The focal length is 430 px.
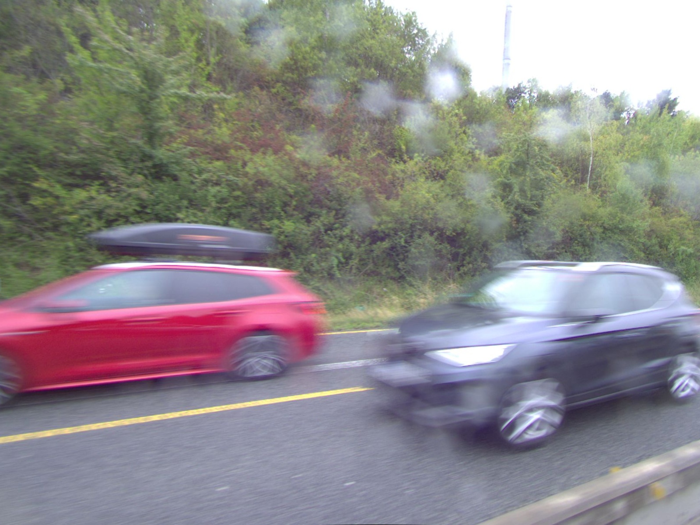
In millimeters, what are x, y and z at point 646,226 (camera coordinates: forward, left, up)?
(22900, -16452, 1938)

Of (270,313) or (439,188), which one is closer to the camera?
(270,313)

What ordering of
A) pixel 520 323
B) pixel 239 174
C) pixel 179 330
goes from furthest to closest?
pixel 239 174 > pixel 179 330 > pixel 520 323

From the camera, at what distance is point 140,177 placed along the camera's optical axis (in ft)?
35.8

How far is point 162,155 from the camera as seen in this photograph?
11.5 meters

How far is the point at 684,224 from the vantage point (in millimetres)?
23452

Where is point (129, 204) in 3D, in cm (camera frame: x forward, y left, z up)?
(1084, 533, 136)

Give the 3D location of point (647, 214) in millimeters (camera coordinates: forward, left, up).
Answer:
(22557, -16243, 2511)

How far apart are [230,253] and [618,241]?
1749cm

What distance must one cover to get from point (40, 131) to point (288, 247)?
8659mm

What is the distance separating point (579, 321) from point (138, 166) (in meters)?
10.9

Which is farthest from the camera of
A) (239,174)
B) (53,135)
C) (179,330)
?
(239,174)

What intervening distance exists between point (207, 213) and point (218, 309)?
7180 mm

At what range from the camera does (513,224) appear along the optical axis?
16985 millimetres

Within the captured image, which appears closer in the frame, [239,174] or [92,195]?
[92,195]

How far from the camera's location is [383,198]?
53.3 feet

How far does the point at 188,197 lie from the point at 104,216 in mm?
2181

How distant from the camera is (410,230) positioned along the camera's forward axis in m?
14.6

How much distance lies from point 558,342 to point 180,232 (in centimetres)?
985

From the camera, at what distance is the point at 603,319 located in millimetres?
4226

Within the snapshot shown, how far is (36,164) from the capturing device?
34.6 feet

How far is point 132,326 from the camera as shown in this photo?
4858mm

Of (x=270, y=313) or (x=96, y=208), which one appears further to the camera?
(x=96, y=208)
